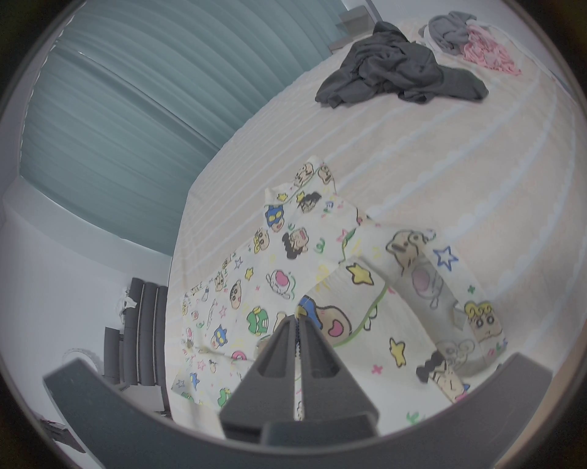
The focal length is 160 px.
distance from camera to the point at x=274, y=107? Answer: The camera is 67.8 cm from the point at x=274, y=107.
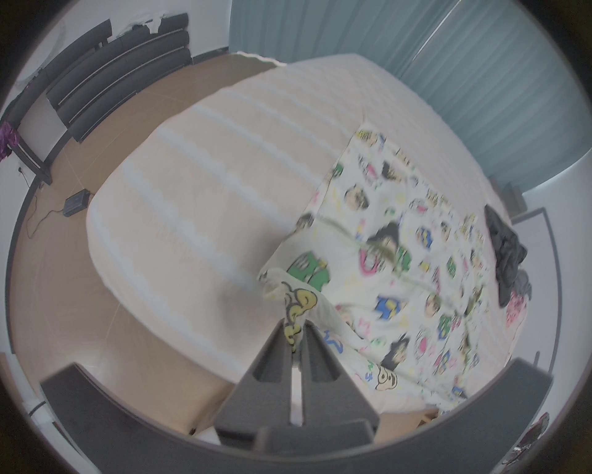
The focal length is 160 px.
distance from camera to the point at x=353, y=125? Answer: The camera is 28.2 cm from the point at x=353, y=125.
